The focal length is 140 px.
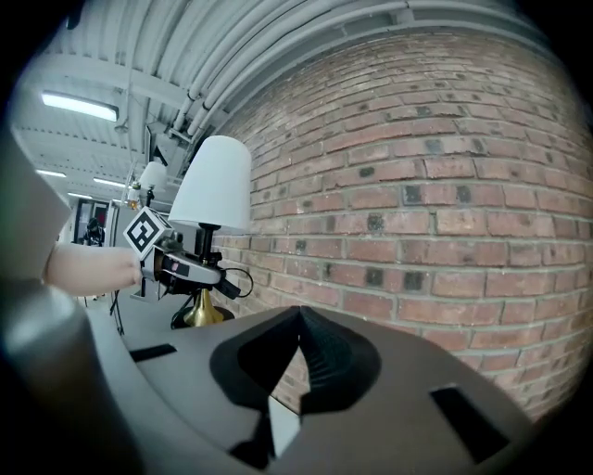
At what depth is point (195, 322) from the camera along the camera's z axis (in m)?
0.22

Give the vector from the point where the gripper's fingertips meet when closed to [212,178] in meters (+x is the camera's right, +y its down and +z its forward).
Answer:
(-0.141, -0.156, 0.104)

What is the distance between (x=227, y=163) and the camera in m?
0.22

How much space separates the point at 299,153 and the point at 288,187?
5.04 inches

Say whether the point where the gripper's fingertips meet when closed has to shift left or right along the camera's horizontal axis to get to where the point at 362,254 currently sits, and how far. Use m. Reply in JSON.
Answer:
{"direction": "right", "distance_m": 0.151}

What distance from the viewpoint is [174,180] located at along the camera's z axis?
3.468 ft

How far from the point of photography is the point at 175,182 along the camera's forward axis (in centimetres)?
108.1

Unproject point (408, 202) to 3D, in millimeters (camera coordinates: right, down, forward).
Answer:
(231, -74, 246)

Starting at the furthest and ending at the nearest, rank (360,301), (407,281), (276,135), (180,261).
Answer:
(276,135), (360,301), (407,281), (180,261)

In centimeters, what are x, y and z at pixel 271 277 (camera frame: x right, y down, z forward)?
(-9.1, 13.5, 45.6)

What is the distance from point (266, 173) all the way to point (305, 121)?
255 millimetres

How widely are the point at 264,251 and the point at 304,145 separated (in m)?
0.40

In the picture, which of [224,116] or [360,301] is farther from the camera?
[224,116]

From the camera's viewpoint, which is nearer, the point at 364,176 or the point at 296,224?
the point at 364,176

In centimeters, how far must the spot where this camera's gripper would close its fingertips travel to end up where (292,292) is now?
31.0

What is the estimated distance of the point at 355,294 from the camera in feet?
0.96

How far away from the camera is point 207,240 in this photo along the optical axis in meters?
0.24

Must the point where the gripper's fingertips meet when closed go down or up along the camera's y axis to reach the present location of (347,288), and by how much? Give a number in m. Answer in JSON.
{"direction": "down", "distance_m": 0.066}

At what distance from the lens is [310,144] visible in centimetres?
41.3

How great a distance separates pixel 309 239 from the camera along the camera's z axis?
38.2cm

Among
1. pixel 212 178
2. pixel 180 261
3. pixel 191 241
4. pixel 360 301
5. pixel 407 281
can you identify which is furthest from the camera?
pixel 191 241

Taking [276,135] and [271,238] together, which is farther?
[276,135]

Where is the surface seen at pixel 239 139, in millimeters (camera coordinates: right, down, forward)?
(-377, -631, 755)

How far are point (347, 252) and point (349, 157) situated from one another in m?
0.25

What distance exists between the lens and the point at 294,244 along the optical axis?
0.41m

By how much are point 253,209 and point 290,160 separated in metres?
0.24

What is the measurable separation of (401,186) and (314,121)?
14.94 inches
